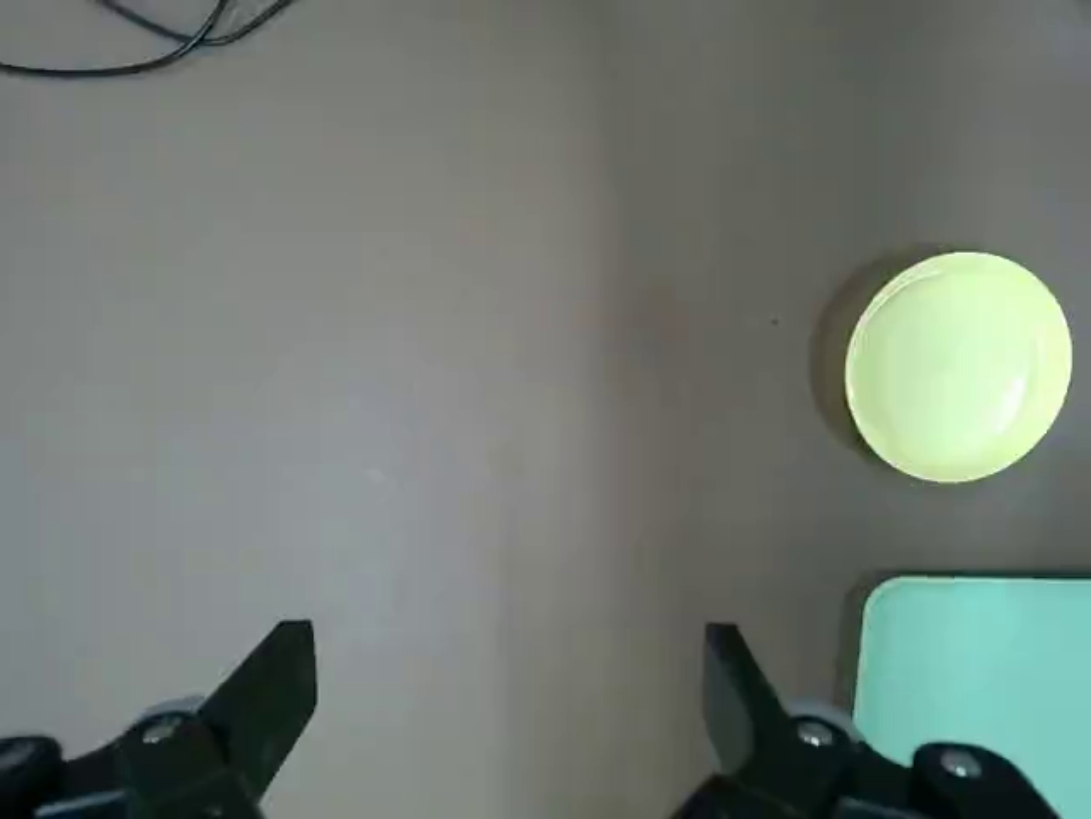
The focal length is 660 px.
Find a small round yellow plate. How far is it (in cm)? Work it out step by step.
Pixel: (960, 348)
Edge pixels: (958, 253), (958, 482)
Size in pixels = 482 - 253 = 229 px
Physical size ~ 18.6 cm
Depth = focal length * physical size / size in pixels = 660 * 18.6 / 229 = 53.6 cm
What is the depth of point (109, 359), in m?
0.53
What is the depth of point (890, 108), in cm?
52.2
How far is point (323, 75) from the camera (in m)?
0.51
